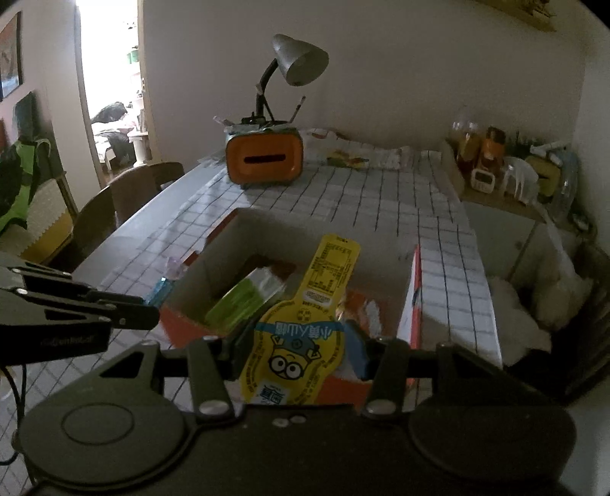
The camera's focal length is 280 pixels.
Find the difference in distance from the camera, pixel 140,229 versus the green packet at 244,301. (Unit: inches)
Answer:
roughly 9.4 inches
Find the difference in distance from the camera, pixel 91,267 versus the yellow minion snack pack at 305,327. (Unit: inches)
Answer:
roughly 12.6 inches
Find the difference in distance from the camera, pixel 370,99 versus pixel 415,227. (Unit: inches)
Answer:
roughly 11.4 inches
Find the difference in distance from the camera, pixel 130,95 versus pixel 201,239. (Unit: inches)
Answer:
roughly 81.3 inches
